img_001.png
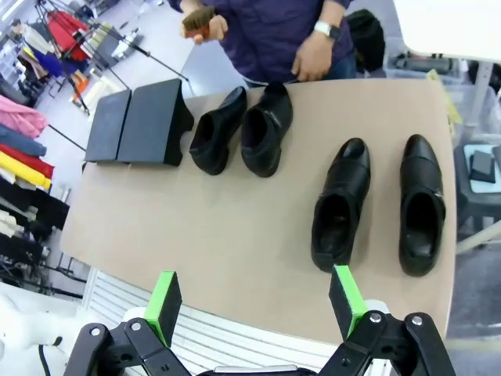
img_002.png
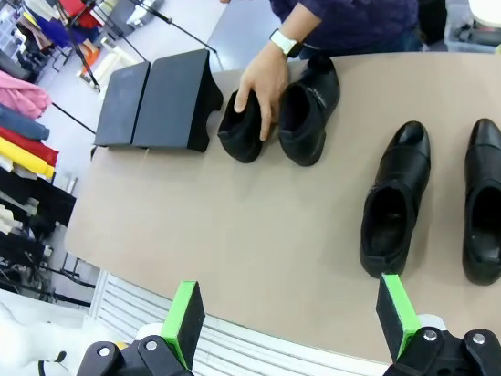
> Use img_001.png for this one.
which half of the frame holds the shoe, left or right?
right
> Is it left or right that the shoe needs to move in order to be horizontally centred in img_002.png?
left
